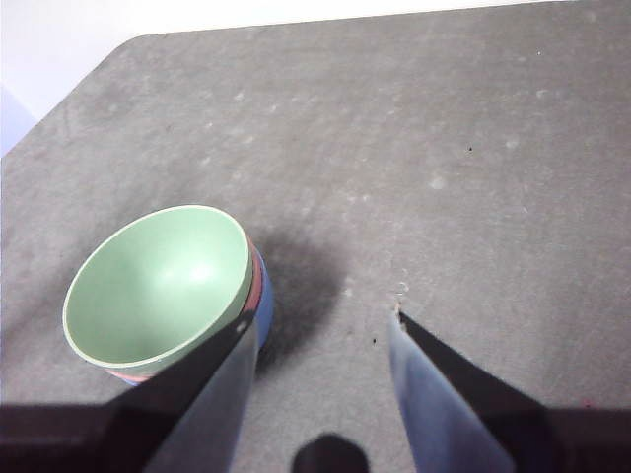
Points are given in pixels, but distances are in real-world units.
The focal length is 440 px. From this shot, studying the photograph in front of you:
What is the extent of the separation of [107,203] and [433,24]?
526mm

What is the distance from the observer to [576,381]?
316mm

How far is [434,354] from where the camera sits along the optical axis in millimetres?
100

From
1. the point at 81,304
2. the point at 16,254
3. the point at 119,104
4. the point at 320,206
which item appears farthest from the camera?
the point at 119,104

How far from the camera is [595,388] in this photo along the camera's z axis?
12.20 inches

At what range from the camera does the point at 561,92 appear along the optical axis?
0.488 m

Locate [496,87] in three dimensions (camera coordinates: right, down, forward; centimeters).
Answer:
(20.3, -17.4, 52.5)

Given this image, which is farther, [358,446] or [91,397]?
[91,397]

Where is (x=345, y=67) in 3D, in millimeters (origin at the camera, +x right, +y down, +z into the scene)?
(32, -243, 646)

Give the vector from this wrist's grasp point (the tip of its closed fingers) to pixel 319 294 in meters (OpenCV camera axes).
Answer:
(-0.003, 0.031, 0.291)

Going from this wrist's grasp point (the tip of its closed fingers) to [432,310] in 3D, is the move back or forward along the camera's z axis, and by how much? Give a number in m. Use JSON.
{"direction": "forward", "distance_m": 0.247}

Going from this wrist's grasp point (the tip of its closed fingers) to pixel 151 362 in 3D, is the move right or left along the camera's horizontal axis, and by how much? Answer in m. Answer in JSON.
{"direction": "left", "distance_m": 0.113}

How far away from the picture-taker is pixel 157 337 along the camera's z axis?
0.411 m

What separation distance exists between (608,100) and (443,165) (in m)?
0.180

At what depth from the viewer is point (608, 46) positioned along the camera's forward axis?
510mm

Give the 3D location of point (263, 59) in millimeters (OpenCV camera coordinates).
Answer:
(-98, -289, 731)

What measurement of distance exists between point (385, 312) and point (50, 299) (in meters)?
0.404

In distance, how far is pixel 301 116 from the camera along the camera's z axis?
60.6 cm

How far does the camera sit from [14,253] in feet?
1.989

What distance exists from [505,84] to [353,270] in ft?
0.967

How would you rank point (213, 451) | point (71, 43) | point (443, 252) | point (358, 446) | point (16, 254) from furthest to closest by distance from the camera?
point (71, 43) → point (16, 254) → point (443, 252) → point (358, 446) → point (213, 451)

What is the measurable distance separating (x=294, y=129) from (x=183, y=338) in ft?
1.017

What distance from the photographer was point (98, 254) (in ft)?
1.248

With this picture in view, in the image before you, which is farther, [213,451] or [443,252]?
[443,252]

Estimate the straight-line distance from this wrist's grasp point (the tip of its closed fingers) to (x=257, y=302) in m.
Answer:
0.235

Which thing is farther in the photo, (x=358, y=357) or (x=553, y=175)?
(x=553, y=175)

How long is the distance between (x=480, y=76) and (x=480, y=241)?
0.815ft
